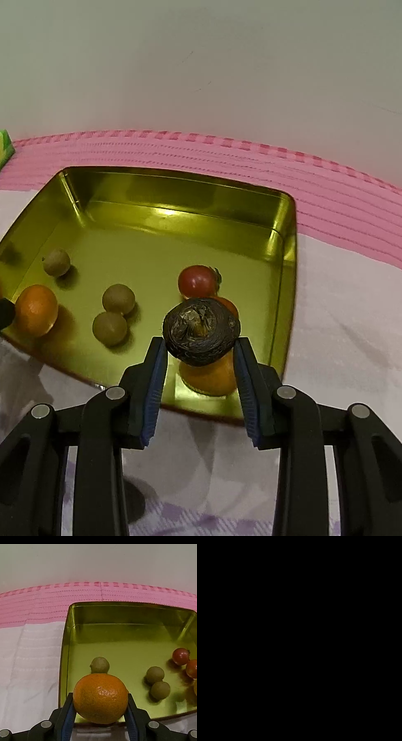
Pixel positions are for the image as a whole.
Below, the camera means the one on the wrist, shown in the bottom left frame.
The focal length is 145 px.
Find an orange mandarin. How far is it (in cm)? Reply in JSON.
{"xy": [100, 701], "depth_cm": 9.1}
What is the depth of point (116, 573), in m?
0.325
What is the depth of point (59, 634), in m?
0.237
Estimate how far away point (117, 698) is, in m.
0.093
